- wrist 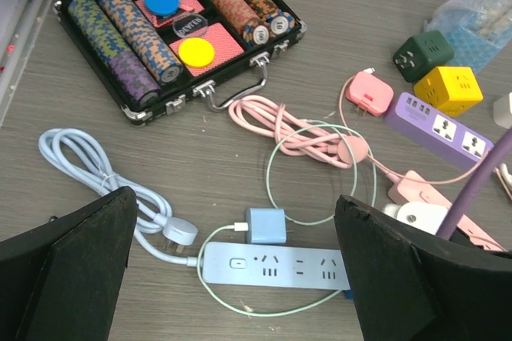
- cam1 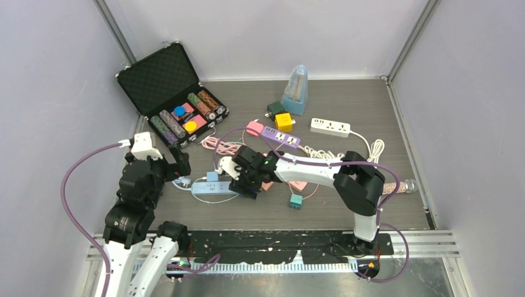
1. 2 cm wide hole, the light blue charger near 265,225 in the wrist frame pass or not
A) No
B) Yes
A
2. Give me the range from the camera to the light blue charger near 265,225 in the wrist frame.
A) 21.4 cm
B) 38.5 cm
B
